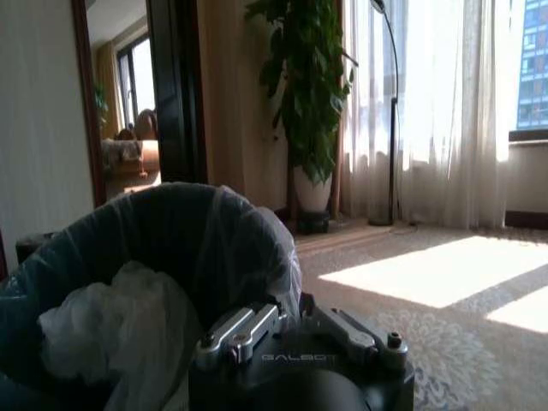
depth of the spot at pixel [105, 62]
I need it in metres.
4.785
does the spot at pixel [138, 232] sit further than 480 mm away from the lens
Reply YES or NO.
NO
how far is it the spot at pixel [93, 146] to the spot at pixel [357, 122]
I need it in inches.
86.5
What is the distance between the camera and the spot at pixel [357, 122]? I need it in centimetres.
270.6
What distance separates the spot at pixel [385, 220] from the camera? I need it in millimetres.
2470
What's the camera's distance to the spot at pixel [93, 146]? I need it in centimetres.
179.0
